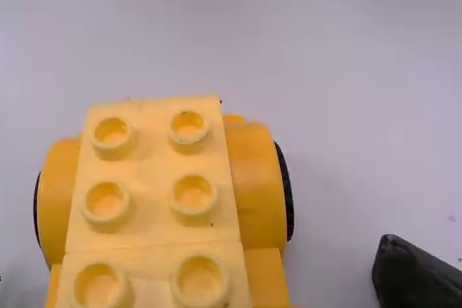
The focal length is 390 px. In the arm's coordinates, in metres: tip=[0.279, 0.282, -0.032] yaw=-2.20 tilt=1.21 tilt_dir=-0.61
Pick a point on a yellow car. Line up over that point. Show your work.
Yellow car: at (151, 217)
Going straight down, the gripper lands at: (184, 260)
Gap right in the picture ~ -0.004 m
Gap up in the picture ~ -0.005 m (as if seen from straight overhead; perspective puts the point's pixel above the landing spot)
Picture right, in the arm's axes = (cos(yaw), sin(yaw)) = (cos(-2.20), sin(-2.20)) = (-0.589, -0.808)
Picture up, in the arm's axes = (-sin(yaw), cos(yaw)) = (0.808, -0.589)
Move = gap right * picture right + gap up * picture up = -0.004 * (-0.589, -0.808) + (-0.005) * (0.808, -0.589) = (-0.002, 0.006) m
New position = tip + move = (0.279, 0.282) + (-0.002, 0.006) = (0.277, 0.288) m
Length of the move = sqrt((-0.002)**2 + 0.006**2) = 0.006 m
Already lined up (within 0.02 m)? 0.006 < 0.02, so yes
